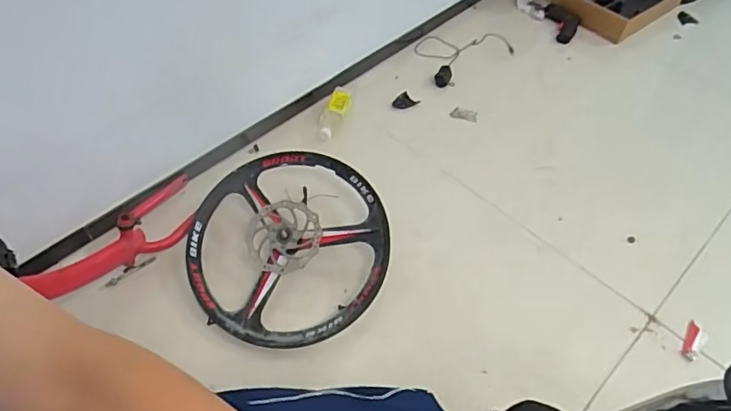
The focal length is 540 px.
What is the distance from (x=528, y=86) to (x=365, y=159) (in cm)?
52.2

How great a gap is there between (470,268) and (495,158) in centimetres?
32.4

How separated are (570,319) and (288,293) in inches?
22.90

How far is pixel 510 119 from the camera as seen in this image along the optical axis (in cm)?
143.7

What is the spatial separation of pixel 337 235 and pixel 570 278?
49.2 cm

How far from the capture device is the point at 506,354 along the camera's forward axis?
104.2cm

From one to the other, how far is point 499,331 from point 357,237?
0.326m

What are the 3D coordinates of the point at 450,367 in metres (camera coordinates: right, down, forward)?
(0.155, 0.299, 1.032)

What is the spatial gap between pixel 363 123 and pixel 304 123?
0.546 ft

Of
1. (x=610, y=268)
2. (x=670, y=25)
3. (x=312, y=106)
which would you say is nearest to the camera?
(x=610, y=268)

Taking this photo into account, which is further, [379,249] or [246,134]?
[246,134]

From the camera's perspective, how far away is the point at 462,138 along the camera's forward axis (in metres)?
1.419

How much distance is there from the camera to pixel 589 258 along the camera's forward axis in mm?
1187

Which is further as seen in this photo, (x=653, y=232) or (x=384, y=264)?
(x=653, y=232)

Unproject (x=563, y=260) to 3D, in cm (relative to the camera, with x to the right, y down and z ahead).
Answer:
(41.7, 11.5, 118.1)

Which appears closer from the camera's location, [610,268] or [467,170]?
[610,268]

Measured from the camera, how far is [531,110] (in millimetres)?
1454

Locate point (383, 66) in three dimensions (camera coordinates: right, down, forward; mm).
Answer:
(51, -410, 1567)

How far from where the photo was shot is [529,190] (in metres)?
1.294

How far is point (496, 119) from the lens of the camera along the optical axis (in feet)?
4.719

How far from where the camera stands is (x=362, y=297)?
1030 millimetres

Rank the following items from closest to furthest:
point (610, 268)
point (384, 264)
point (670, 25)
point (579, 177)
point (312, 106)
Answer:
1. point (384, 264)
2. point (610, 268)
3. point (579, 177)
4. point (312, 106)
5. point (670, 25)

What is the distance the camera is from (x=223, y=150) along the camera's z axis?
4.365 ft
